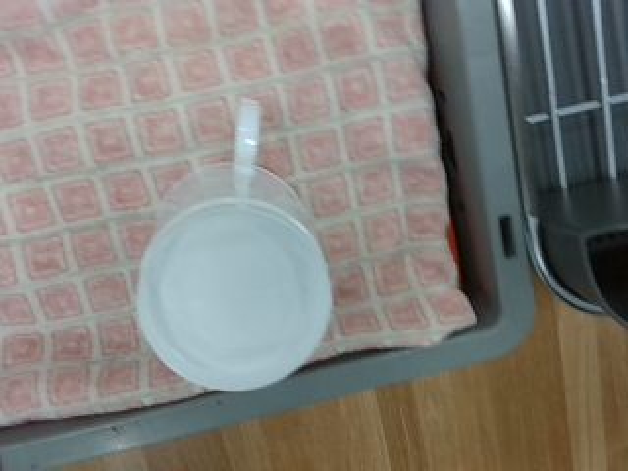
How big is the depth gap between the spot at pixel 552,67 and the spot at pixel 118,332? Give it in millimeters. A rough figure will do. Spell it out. fifty-five millimetres
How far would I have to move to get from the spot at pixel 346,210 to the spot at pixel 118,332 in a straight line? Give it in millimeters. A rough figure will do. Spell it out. one hundred twenty-two millimetres
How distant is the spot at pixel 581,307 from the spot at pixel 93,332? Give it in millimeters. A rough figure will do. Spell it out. two hundred twenty-nine millimetres
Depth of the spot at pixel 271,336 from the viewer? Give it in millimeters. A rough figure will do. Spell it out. two hundred fifteen millimetres
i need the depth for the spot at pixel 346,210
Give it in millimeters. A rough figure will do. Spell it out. two hundred eighty-four millimetres
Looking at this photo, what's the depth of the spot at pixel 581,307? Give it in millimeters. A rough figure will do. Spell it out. two hundred eighty-one millimetres
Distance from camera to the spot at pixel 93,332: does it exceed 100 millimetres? yes
